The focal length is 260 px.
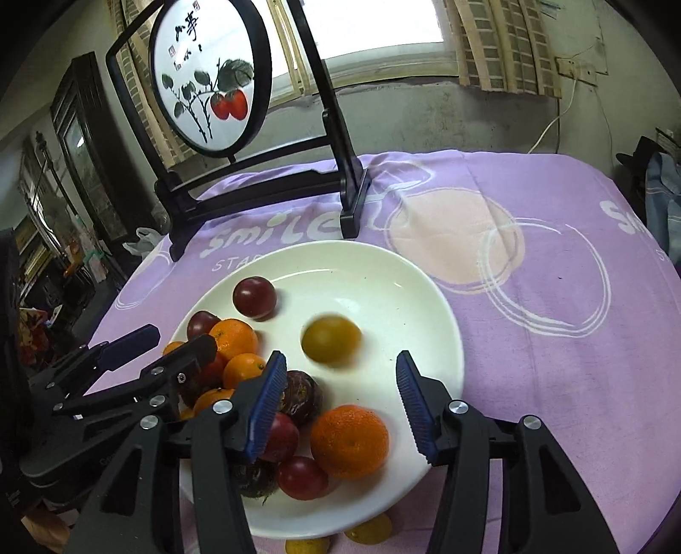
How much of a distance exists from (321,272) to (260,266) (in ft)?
0.225

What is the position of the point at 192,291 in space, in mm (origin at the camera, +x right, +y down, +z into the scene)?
(-202, 2, 313)

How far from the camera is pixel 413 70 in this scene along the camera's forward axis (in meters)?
0.600

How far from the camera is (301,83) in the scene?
0.706 metres

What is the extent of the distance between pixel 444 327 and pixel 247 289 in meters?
0.168

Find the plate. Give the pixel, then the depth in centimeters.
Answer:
[426, 298], 18.6 centimeters

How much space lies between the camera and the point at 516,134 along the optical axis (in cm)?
64.9

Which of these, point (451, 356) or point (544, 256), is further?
point (544, 256)

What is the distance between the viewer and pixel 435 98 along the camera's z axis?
2.160ft

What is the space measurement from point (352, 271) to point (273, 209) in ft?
0.759

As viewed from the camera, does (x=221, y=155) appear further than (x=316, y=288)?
Yes

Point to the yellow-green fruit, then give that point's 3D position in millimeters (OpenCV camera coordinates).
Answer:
(331, 340), at (-7, 33, 169)

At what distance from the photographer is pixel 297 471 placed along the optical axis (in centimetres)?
11.8

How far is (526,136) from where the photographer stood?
63.7cm

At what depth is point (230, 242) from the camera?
37.1 cm

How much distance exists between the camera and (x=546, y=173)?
0.894 feet

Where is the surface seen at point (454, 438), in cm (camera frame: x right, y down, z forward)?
(3.5, 4.5, 6.6)

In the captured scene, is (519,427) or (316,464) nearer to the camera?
(519,427)

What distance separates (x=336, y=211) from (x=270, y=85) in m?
0.191

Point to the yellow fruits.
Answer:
(369,529)
